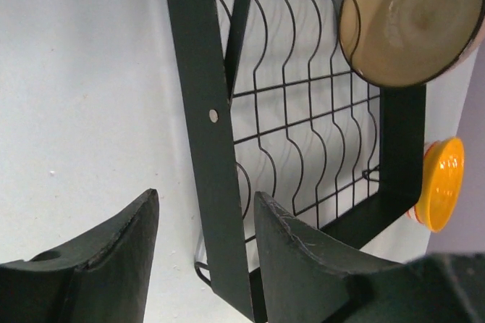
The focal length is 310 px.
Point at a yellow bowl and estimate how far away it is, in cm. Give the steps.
Location: (445, 157)
Opposite edges: (427, 226), (450, 138)
Span in pixels = √((450 − 427)² + (226 − 138)²) = 91 px
Real span ≈ 11.4 cm
Depth = focal length × real span ÷ span in pixels = 310 × 11.4 ÷ 91 = 38.8 cm
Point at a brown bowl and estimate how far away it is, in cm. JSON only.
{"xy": [413, 30], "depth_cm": 28.8}
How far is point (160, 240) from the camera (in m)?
0.252
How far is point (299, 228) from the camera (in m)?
0.097
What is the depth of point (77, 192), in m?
0.208
